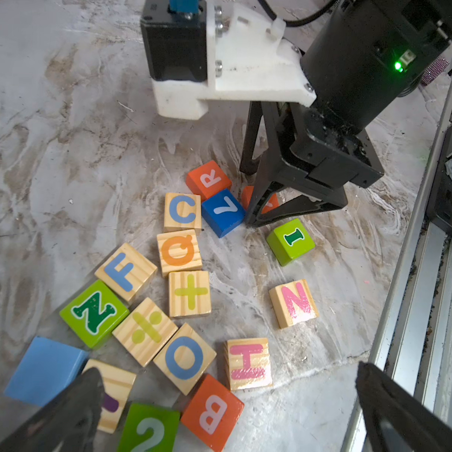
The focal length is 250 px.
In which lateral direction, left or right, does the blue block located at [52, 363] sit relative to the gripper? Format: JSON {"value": "left"}
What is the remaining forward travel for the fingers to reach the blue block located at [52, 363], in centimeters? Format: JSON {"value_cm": 3.7}
